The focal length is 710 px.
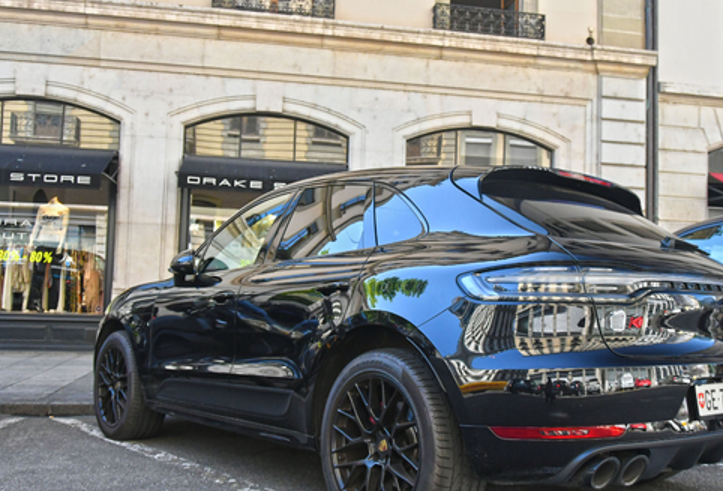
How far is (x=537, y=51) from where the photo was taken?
1197 centimetres

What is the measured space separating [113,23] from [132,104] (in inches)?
49.7

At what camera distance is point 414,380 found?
2547mm

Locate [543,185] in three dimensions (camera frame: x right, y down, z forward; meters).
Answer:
(0.79, -0.26, 3.03)

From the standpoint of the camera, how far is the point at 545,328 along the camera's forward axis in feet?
7.62

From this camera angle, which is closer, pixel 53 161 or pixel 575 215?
pixel 575 215

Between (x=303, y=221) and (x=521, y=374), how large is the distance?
5.51 feet

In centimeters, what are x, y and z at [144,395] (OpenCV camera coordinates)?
(-136, 94, 454)

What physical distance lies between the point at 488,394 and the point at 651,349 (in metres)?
0.59

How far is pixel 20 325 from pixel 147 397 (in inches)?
297

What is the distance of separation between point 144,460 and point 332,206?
6.36ft

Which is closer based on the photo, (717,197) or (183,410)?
(183,410)

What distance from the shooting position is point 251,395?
3441 millimetres

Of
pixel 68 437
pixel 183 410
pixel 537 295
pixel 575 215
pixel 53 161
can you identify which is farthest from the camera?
pixel 53 161

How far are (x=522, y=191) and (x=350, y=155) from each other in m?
8.97

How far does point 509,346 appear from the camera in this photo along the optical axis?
2.33 m

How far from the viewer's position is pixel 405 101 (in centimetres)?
1186

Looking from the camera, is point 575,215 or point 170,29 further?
point 170,29

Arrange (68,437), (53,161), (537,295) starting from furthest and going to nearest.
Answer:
(53,161) > (68,437) > (537,295)

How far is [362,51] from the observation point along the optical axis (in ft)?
38.6

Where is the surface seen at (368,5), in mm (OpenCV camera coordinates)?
(120, -4003, 11898)

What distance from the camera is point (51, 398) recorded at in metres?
6.25

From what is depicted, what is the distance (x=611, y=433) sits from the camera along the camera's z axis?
226cm
